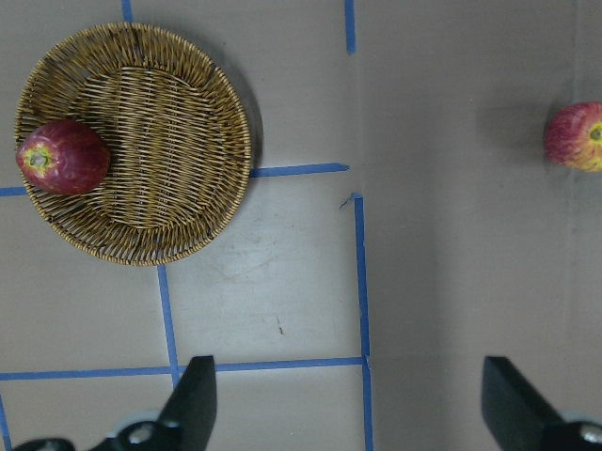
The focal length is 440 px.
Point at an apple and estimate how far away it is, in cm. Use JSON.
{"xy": [63, 159], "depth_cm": 42.3}
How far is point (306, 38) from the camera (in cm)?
47.1
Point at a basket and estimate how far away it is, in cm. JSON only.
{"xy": [166, 110], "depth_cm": 48.3}
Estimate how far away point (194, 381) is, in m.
0.124
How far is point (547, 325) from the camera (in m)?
0.530
